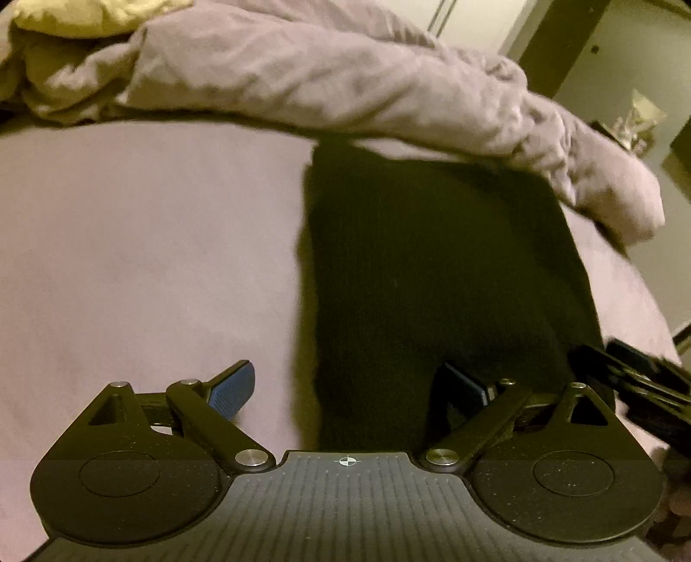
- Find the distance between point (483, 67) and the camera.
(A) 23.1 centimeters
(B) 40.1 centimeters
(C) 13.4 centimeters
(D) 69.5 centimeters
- (D) 69.5 centimeters
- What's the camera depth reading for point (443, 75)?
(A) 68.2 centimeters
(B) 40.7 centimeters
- (B) 40.7 centimeters
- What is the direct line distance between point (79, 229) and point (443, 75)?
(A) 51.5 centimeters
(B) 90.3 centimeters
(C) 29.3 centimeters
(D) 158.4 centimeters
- (A) 51.5 centimeters
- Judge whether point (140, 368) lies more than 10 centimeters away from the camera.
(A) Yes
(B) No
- (A) Yes
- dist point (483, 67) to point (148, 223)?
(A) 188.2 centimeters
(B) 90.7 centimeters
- (B) 90.7 centimeters
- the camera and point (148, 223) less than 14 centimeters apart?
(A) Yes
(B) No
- (B) No
